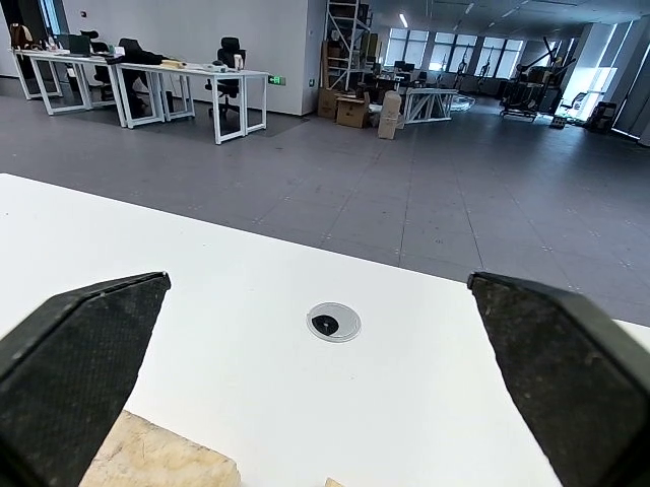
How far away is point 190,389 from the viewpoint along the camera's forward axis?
24.6 cm

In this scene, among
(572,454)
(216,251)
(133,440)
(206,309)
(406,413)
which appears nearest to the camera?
(572,454)

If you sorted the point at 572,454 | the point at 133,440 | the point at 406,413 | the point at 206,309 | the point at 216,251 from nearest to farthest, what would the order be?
the point at 572,454 < the point at 133,440 < the point at 406,413 < the point at 206,309 < the point at 216,251

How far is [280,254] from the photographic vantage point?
1.349 ft

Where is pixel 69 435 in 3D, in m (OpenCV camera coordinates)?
(-0.048, 0.033, 0.058)

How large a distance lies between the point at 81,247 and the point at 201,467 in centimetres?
34.5

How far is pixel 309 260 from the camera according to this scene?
1.328 feet

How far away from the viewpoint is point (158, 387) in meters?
0.245

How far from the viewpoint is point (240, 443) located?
0.215m

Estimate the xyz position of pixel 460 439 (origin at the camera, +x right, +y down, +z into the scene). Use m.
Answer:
(0.104, 0.131, 0.230)

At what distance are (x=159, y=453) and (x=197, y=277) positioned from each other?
20.7 cm

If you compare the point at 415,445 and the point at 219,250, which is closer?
the point at 415,445

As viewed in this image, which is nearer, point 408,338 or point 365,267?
point 408,338

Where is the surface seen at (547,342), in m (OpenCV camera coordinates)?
(0.047, 0.016, 0.063)

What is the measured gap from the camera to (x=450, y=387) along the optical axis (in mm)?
266

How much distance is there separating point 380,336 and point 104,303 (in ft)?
0.875

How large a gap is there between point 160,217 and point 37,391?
467 mm

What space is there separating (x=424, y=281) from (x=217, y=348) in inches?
9.92

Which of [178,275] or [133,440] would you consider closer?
[133,440]

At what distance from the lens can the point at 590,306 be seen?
61 mm

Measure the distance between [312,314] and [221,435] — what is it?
139 mm

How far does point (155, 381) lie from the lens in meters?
0.248

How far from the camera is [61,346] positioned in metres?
0.058
